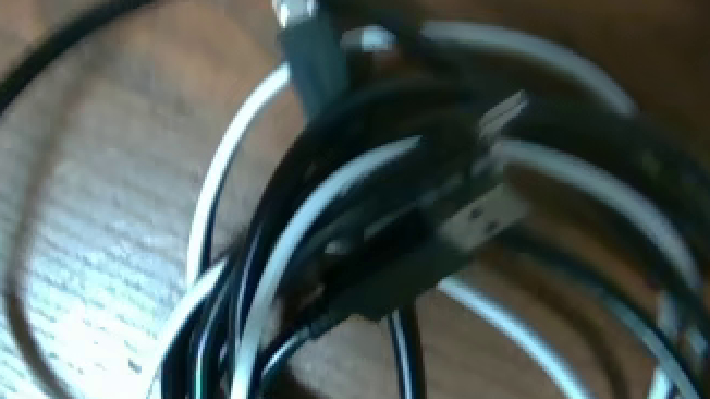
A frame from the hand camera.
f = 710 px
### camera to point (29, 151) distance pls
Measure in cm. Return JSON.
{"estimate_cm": 13.4}

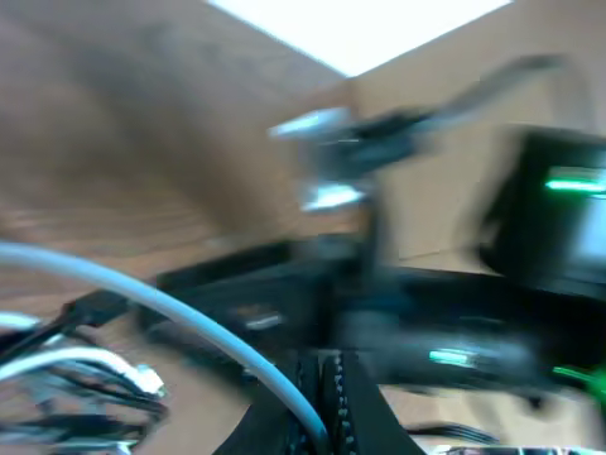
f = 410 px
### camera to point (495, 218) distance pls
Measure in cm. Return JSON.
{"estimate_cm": 16.7}

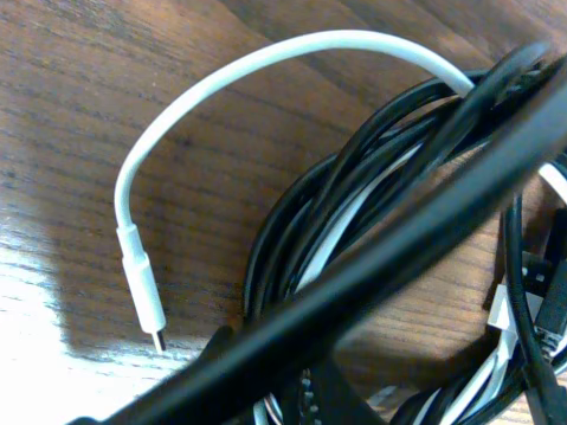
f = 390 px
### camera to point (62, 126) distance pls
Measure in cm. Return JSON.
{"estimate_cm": 8.1}

